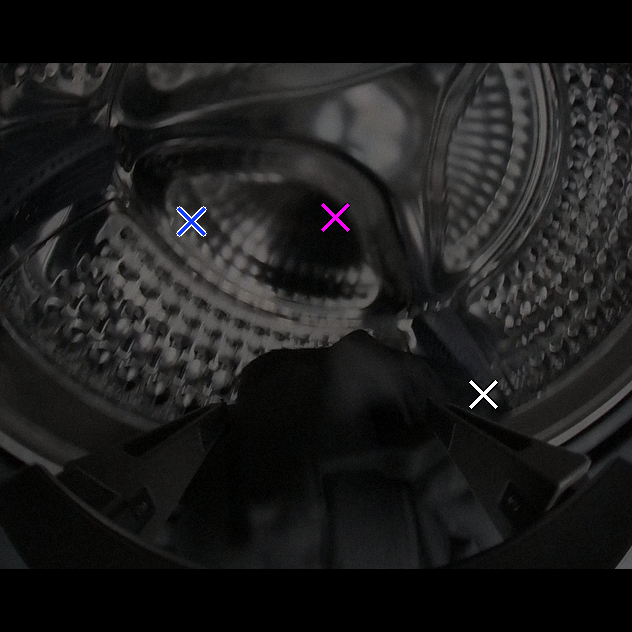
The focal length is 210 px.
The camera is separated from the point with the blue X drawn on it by 8.3 in.
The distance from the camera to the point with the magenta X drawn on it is 7.8 in.
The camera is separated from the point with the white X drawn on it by 6.3 in.
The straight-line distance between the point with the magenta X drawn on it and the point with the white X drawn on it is 8.9 in.
